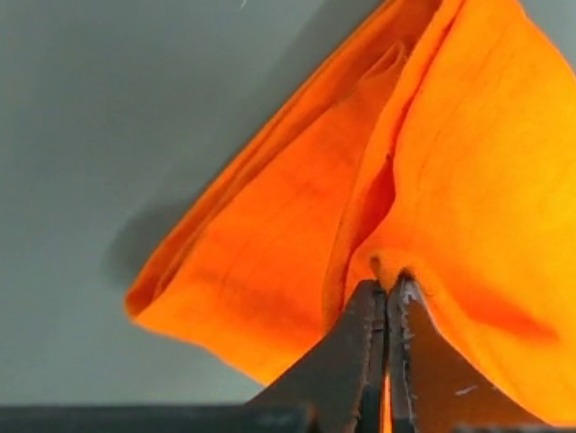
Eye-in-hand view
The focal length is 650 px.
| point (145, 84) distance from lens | 183mm |
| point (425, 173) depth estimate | 204mm |
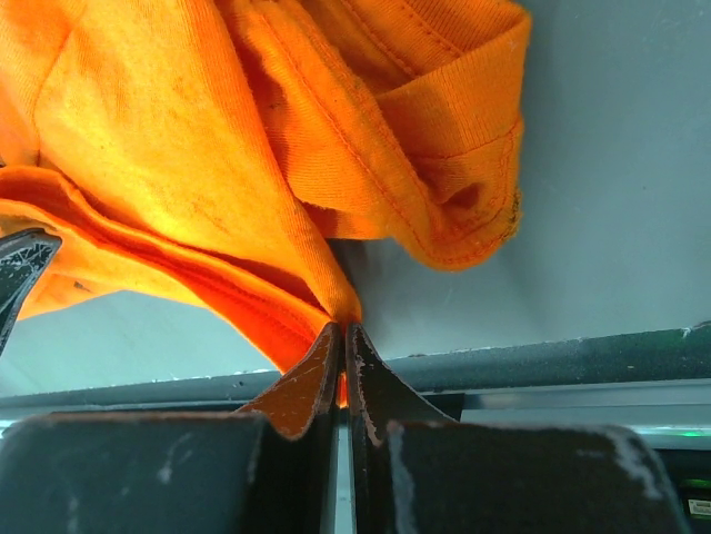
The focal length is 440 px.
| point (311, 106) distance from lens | 83mm |
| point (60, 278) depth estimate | 218mm |
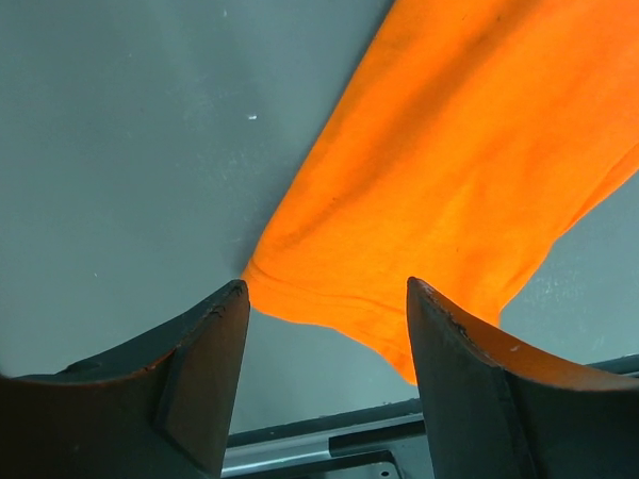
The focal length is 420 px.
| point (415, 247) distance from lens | 235mm |
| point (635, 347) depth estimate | 278mm |
